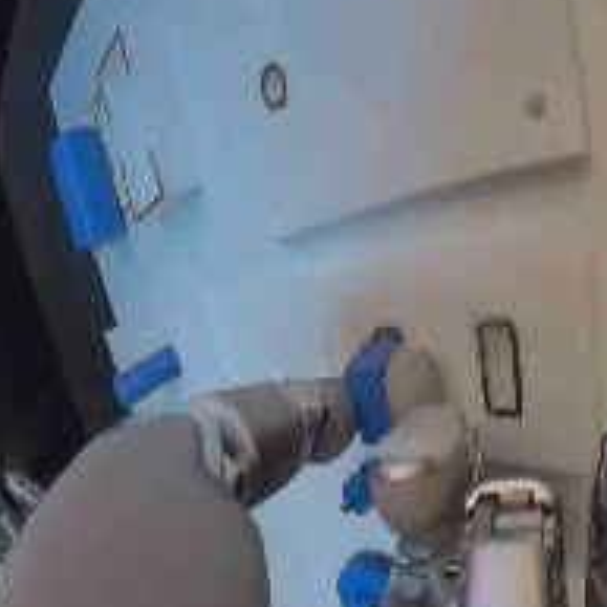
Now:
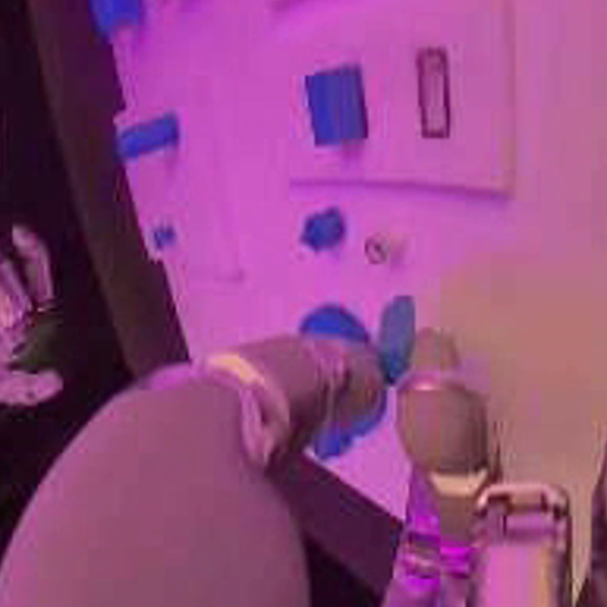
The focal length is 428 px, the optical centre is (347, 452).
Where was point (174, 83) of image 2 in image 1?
[170, 315]
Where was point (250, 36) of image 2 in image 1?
[255, 277]
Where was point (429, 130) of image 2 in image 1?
[495, 407]
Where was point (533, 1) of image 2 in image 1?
out of view
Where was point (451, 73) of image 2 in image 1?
[521, 348]
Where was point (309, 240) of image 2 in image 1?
[355, 512]
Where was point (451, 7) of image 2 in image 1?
[518, 267]
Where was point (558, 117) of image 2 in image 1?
out of view
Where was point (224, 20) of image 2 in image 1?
[221, 256]
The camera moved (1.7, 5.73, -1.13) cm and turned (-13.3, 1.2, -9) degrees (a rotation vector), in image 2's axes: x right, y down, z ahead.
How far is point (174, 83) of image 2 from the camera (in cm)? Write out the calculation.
Same point in image 1: (170, 315)
Lens distortion: too large to triangulate
Estimated depth ≈ 22.4 cm
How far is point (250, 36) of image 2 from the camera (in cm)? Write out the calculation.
Same point in image 1: (255, 277)
Lens distortion: too large to triangulate
Estimated depth ≈ 16.5 cm
